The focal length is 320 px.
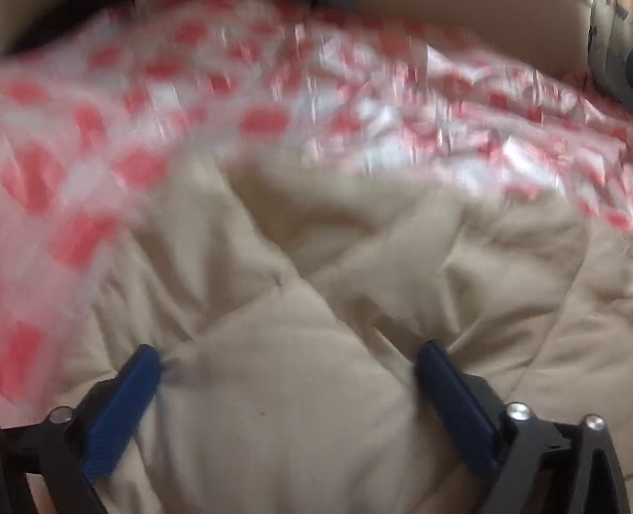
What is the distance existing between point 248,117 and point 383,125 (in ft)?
0.53

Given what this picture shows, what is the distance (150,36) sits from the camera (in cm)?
39.2

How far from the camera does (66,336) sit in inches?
5.85

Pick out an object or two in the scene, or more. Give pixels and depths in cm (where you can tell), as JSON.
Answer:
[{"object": "red-and-white checked plastic sheet", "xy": [28, 131], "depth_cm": 16.7}, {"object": "beige quilted padded garment", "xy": [340, 327]}]

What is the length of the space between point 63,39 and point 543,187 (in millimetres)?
702

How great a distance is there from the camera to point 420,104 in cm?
42.3

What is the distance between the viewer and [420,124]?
0.37 metres

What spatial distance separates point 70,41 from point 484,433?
0.63m

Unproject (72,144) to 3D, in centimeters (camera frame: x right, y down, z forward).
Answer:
(-21.2, -10.1, 20.7)

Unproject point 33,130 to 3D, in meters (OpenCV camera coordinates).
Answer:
(-0.234, -0.110, 0.173)

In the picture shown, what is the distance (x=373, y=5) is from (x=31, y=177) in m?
0.90

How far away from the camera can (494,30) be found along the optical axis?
68.7cm

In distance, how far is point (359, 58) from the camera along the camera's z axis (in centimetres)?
48.4

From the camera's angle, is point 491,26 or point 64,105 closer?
point 64,105

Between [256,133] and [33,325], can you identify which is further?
[256,133]

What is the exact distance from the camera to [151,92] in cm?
35.8

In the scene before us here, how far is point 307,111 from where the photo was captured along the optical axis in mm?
357

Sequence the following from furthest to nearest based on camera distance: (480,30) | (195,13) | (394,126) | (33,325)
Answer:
(480,30) → (195,13) → (394,126) → (33,325)
